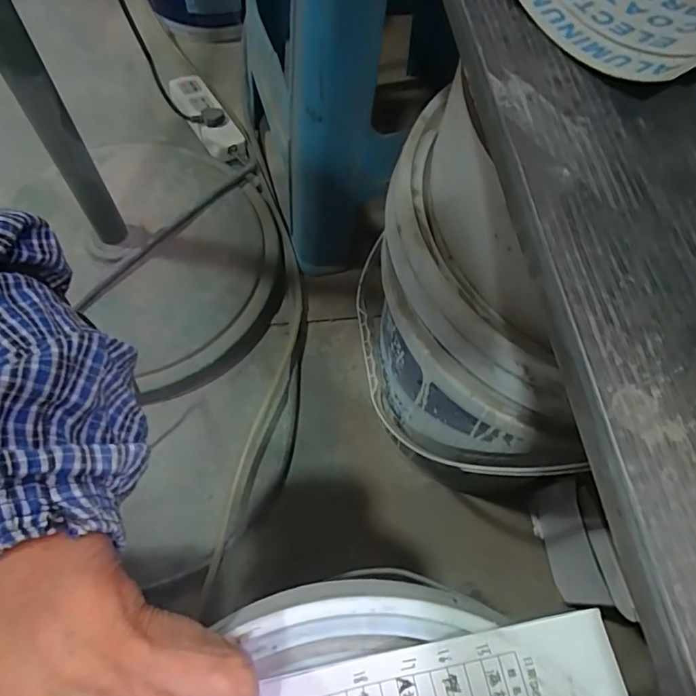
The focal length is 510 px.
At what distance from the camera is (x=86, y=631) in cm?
17.9

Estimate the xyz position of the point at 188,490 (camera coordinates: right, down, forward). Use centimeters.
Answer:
(-19.6, 17.4, 62.9)

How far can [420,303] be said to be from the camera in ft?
1.097

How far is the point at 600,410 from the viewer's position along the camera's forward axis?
0.151m

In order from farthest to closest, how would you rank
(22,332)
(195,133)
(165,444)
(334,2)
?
(195,133) → (165,444) → (334,2) → (22,332)

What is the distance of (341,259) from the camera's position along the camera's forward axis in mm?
760

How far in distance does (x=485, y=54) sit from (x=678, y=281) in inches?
4.60

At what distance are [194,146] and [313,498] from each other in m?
0.614

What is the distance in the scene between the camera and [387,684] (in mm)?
231

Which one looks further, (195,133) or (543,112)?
(195,133)

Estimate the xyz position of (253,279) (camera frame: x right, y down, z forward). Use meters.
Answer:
(-0.131, -0.095, 0.710)

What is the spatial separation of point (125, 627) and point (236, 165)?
0.767 metres

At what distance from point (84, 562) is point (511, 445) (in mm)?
321

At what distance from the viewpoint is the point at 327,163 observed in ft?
2.056

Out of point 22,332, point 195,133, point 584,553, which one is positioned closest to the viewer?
point 22,332

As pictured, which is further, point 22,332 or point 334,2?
point 334,2

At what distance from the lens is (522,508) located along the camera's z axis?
63.4 cm

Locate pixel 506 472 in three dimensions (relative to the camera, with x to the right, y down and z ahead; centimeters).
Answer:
(12.6, 9.9, 40.8)

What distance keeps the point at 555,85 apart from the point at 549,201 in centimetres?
6.0

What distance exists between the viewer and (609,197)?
7.17 inches

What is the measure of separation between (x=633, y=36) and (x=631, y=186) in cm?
7.9

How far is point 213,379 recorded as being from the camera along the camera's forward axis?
68.8 cm

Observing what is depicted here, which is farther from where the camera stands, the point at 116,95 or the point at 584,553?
the point at 116,95
